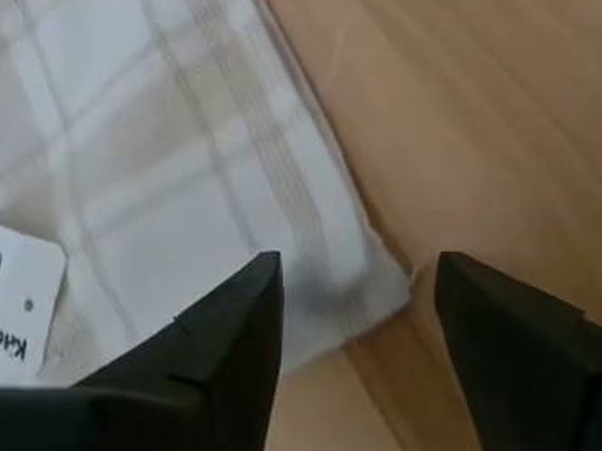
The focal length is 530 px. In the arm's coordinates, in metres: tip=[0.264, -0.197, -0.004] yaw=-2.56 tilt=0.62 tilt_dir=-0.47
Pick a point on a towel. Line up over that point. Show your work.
Towel: at (43, 79)
Spot straight below the gripper: (373, 286)
Gap right in the image ≈ -0.099 m
Gap up in the image ≈ 0.060 m
Image right, in the arm's axes = (cos(yaw), sin(yaw)) = (cos(-2.56), sin(-2.56)) = (-0.836, -0.549)
Image up, in the arm's axes = (-sin(yaw), cos(yaw)) = (0.549, -0.836)
Move = gap right × image right + gap up × image up = -0.099 × (-0.836, -0.549) + 0.060 × (0.549, -0.836) = (0.116, 0.004) m
Target = tip + move = (0.264, -0.197) + (0.116, 0.004) = (0.380, -0.193) m
Distance to move = √(0.116² + 0.004²) = 0.116 m
Lined up before moving (within 0.02 m)? 0.116 ≥ 0.02, so no
